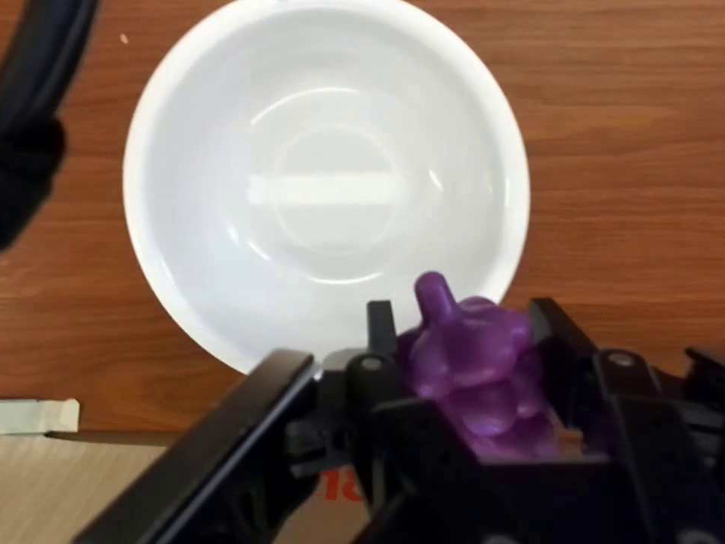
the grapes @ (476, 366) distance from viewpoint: 0.153 meters
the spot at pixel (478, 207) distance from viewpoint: 0.308 meters
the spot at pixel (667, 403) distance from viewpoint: 0.100 meters
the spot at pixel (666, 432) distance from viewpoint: 0.092 meters
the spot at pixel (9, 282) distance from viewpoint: 0.394 meters
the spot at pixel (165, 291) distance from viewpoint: 0.322 meters
